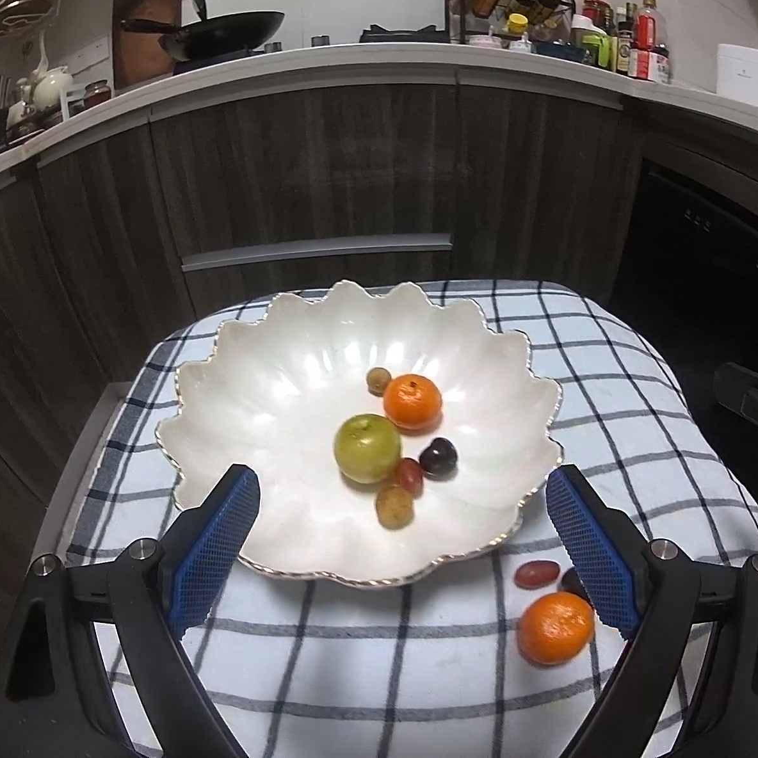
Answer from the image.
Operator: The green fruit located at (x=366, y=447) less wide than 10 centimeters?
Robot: yes
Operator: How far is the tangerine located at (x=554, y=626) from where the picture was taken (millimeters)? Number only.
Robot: 163
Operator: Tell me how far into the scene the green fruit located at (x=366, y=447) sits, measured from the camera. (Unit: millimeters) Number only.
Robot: 249
